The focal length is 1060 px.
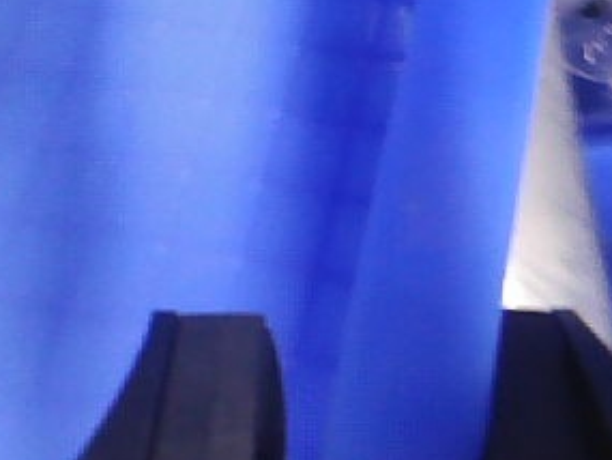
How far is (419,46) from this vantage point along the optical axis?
0.14 metres

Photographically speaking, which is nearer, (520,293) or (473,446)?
(473,446)

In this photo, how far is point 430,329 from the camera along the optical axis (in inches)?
4.26

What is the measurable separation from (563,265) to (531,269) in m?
0.01

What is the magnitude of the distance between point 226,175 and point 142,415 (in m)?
0.20

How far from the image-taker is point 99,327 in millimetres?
283

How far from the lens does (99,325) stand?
283 mm

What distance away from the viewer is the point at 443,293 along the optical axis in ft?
0.37

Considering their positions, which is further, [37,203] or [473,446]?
[37,203]

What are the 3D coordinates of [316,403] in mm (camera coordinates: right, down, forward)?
(3, 45, 286)

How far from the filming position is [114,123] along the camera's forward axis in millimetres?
298

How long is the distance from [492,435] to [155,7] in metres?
0.24

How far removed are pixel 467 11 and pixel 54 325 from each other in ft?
0.57

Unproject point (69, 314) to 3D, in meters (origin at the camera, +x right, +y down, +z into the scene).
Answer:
(-0.061, 0.021, 0.284)

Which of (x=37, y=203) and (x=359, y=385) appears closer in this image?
(x=359, y=385)

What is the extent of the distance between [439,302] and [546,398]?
0.052 ft

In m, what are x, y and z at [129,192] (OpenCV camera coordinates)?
(-0.048, -0.010, 0.291)

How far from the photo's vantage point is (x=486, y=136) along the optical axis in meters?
0.13

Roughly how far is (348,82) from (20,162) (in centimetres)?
9.5

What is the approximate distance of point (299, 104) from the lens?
303 millimetres

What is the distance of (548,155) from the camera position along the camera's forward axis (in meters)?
0.34
